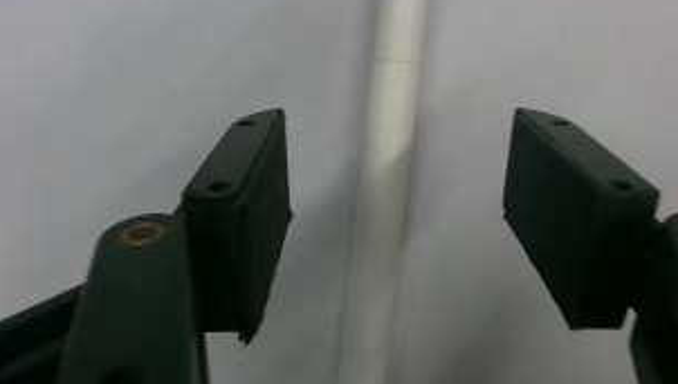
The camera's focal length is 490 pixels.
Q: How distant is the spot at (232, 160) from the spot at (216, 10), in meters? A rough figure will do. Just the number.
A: 0.07
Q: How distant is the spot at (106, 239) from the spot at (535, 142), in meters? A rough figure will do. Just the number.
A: 0.08
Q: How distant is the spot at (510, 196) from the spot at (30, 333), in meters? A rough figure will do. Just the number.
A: 0.09
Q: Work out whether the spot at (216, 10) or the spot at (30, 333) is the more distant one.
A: spot at (216, 10)
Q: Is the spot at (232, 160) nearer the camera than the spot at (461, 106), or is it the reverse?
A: spot at (232, 160)
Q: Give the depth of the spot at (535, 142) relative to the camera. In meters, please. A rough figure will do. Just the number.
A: 0.09
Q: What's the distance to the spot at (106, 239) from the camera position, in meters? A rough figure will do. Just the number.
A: 0.07
